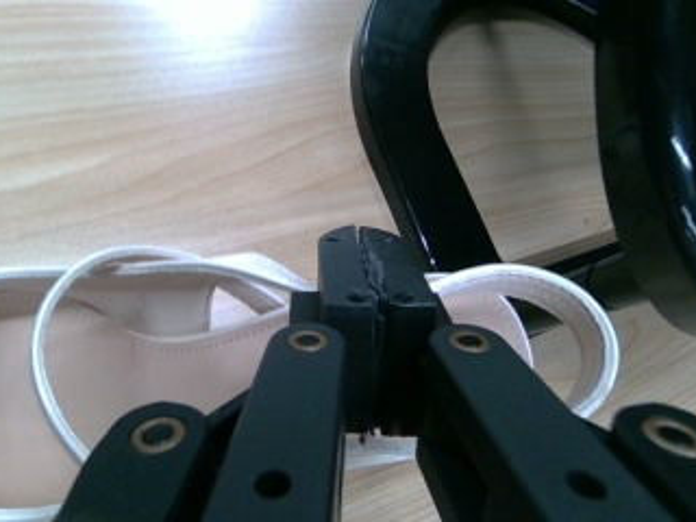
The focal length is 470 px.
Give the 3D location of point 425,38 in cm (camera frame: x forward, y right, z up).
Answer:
(26.0, 4.1, 12.1)

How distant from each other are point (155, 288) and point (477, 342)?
0.113 metres

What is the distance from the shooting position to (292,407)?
0.061 meters

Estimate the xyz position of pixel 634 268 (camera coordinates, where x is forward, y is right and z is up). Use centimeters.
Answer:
(12.9, 7.5, -0.2)

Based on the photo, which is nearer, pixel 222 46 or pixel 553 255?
pixel 222 46

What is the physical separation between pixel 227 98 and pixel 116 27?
5.9 cm

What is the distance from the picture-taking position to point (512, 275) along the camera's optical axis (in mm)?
110

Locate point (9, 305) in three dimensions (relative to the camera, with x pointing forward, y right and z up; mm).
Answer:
(150, -114, -15)

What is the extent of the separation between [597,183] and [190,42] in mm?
239

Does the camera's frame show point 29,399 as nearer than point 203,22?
Yes

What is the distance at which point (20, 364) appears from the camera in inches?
5.87

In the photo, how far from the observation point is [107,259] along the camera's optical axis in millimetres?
131

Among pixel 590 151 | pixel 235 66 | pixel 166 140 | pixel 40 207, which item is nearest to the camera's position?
pixel 40 207

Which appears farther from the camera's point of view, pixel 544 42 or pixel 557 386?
pixel 544 42

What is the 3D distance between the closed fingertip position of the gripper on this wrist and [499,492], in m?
0.064

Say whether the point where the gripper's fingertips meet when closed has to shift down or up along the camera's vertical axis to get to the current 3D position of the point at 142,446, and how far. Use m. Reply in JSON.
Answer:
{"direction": "down", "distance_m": 0.021}

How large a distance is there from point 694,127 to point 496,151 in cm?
15.4

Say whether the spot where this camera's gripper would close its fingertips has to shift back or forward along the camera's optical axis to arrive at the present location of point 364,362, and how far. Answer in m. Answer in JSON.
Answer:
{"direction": "back", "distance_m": 0.028}

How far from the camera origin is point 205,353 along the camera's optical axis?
0.172 m

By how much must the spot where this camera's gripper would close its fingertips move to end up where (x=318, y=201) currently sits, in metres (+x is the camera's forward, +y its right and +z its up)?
(0.103, -0.015, 0.029)

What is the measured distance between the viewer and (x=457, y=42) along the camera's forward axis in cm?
28.8

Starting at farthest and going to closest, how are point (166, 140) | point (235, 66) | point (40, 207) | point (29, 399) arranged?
point (235, 66) → point (166, 140) → point (40, 207) → point (29, 399)

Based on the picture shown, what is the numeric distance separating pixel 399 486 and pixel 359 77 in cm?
18.8

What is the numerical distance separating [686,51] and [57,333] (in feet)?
0.649

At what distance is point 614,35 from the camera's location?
12.0 centimetres

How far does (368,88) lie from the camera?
23.6 cm

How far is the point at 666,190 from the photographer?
0.117 meters
